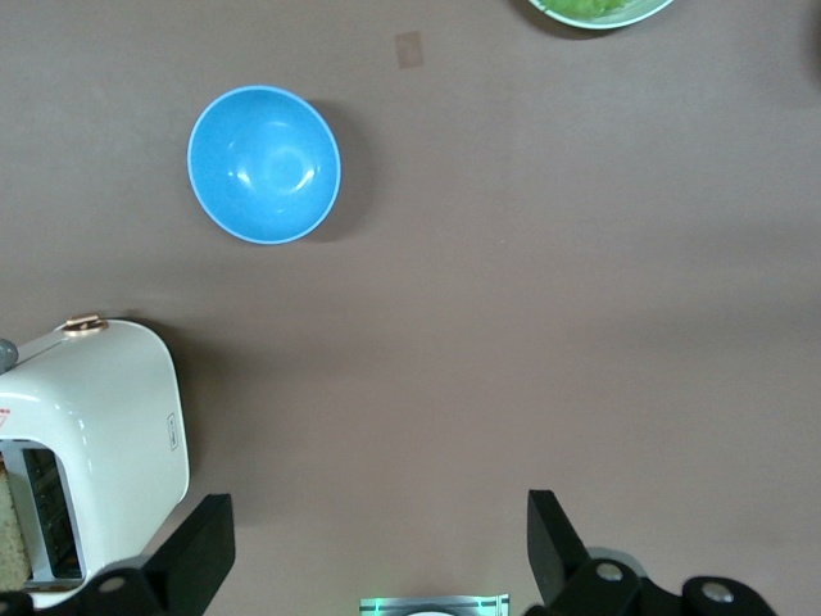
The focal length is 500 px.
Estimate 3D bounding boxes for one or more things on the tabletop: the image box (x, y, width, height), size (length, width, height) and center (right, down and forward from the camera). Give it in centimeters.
blue bowl: [187, 85, 154, 159], [13.4, 13.2, 5.0], [-13.2, -13.3, 47.1] cm

